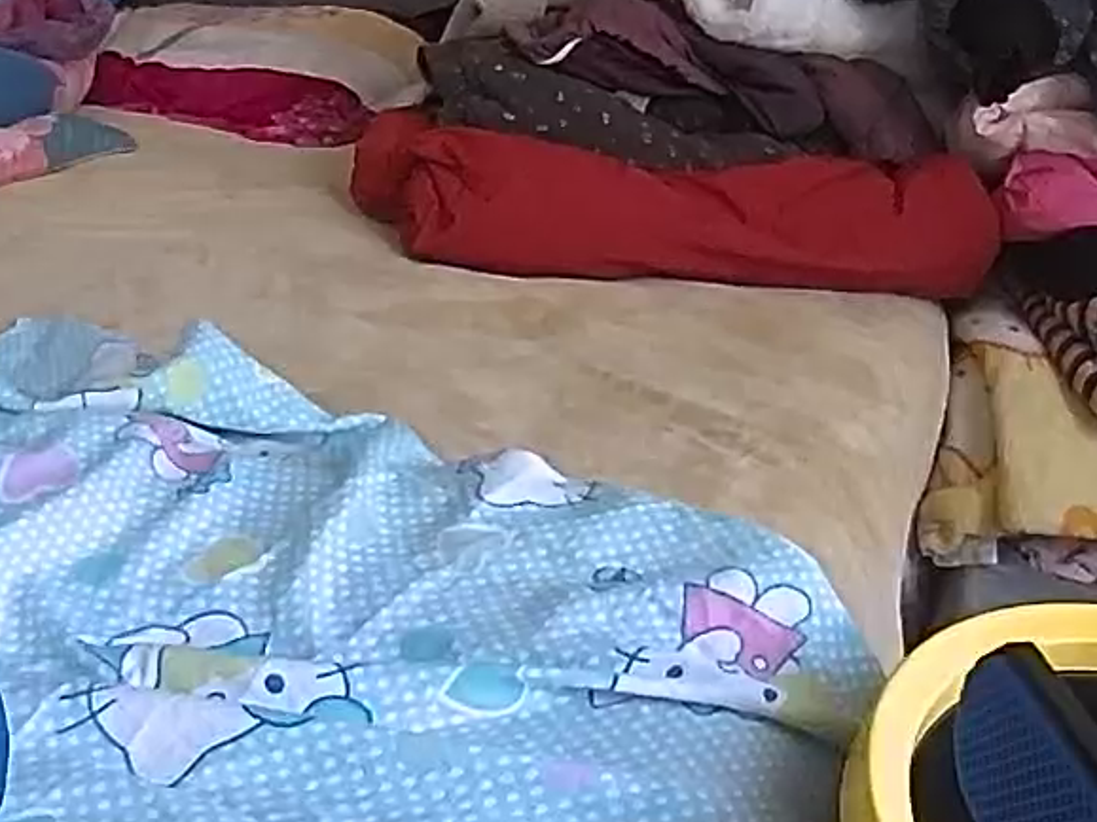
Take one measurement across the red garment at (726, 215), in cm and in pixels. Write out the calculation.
Actual size ≈ 57.0 cm
Edges: (351, 183), (996, 238)
Apparent size = √((996 − 351)² + (238 − 183)²) = 647 px
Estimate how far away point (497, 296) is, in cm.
85.3
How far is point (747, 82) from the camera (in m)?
1.027
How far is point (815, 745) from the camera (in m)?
0.394
